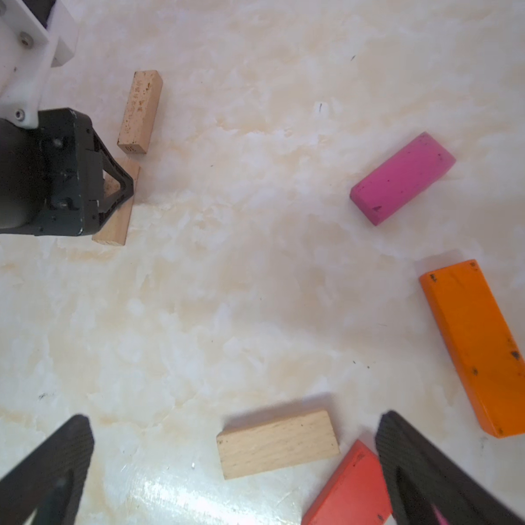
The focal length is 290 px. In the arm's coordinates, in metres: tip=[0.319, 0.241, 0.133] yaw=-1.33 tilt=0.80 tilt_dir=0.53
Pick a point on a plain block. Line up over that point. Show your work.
Plain block: pixel (279, 442)
Going straight down, the gripper lands at: (279, 393)
Error right in the image: about 0.001 m
Error up in the image: about -0.026 m
Image right, in the arm's axes = (cos(yaw), sin(yaw)) = (cos(-1.33), sin(-1.33)) = (0.238, -0.971)
Image up, in the arm's axes = (-sin(yaw), cos(yaw)) = (0.971, 0.238)
Move = error right * image right + error up * image up = 0.001 * (0.238, -0.971) + (-0.026) * (0.971, 0.238) = (-0.025, -0.007) m
Goal = tip + move = (0.319, 0.241) + (-0.025, -0.007) = (0.294, 0.234) m
Distance to move = sqrt((-0.025)^2 + (-0.007)^2) = 0.026 m
Already lined up (within 0.02 m)? 0.026 >= 0.02, so no
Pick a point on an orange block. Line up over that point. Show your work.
Orange block: pixel (484, 346)
Going straight down, the gripper lands at: (279, 393)
Error right in the image: about 0.120 m
Error up in the image: about 0.028 m
Image right, in the arm's axes = (cos(yaw), sin(yaw)) = (cos(-1.33), sin(-1.33)) = (0.238, -0.971)
Image up, in the arm's axes = (-sin(yaw), cos(yaw)) = (0.971, 0.238)
Move = error right * image right + error up * image up = 0.120 * (0.238, -0.971) + 0.028 * (0.971, 0.238) = (0.056, -0.110) m
Goal = tip + move = (0.319, 0.241) + (0.056, -0.110) = (0.375, 0.131) m
Distance to move = sqrt(0.056^2 + (-0.110)^2) = 0.123 m
Already lined up (within 0.02 m)? 0.123 >= 0.02, so no
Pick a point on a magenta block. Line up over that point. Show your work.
Magenta block: pixel (404, 178)
Going straight down, the gripper lands at: (279, 393)
Error right in the image: about 0.092 m
Error up in the image: about 0.131 m
Image right, in the arm's axes = (cos(yaw), sin(yaw)) = (cos(-1.33), sin(-1.33)) = (0.238, -0.971)
Image up, in the arm's axes = (-sin(yaw), cos(yaw)) = (0.971, 0.238)
Move = error right * image right + error up * image up = 0.092 * (0.238, -0.971) + 0.131 * (0.971, 0.238) = (0.149, -0.058) m
Goal = tip + move = (0.319, 0.241) + (0.149, -0.058) = (0.468, 0.183) m
Distance to move = sqrt(0.149^2 + (-0.058)^2) = 0.160 m
Already lined up (within 0.02 m)? 0.160 >= 0.02, so no
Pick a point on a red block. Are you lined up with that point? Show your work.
Red block: pixel (351, 486)
Going straight down, the gripper lands at: (279, 393)
Error right in the image: about 0.041 m
Error up in the image: about -0.045 m
Image right, in the arm's axes = (cos(yaw), sin(yaw)) = (cos(-1.33), sin(-1.33)) = (0.238, -0.971)
Image up, in the arm's axes = (-sin(yaw), cos(yaw)) = (0.971, 0.238)
Move = error right * image right + error up * image up = 0.041 * (0.238, -0.971) + (-0.045) * (0.971, 0.238) = (-0.034, -0.051) m
Goal = tip + move = (0.319, 0.241) + (-0.034, -0.051) = (0.285, 0.190) m
Distance to move = sqrt((-0.034)^2 + (-0.051)^2) = 0.061 m
Lined up (within 0.02 m)? 0.061 >= 0.02, so no
